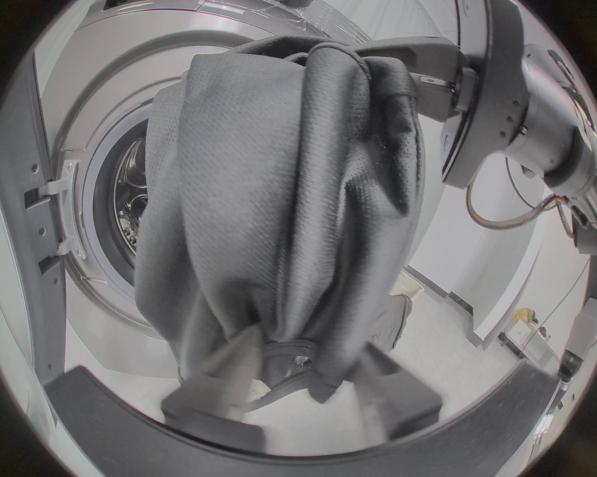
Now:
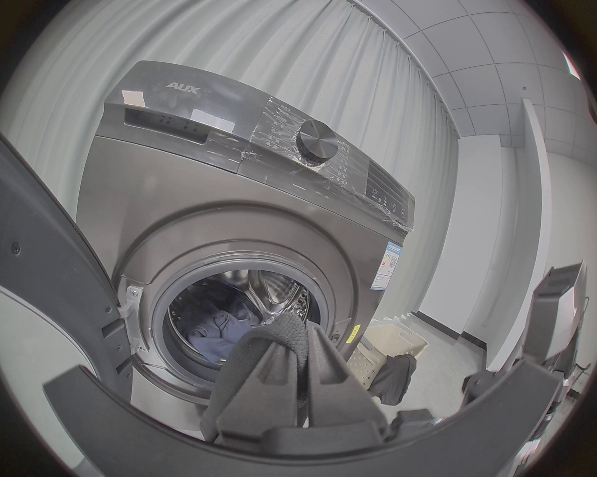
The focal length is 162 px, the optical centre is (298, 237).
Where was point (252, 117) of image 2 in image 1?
out of view
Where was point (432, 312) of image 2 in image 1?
[422, 267]
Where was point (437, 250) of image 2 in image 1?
[434, 205]
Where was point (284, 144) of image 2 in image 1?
out of view
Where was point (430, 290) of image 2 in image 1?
[422, 245]
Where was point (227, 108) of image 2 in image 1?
out of view
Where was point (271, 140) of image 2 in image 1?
out of view
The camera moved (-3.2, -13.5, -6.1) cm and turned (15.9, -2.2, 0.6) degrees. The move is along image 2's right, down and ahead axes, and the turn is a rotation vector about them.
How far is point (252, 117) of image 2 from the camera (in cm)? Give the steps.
In image 1: out of view, so can't triangulate
Estimated depth: about 16.2 cm
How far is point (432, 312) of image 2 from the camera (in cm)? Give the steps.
In image 1: (422, 267)
Lens distortion: too large to triangulate
Estimated depth: about 170.6 cm
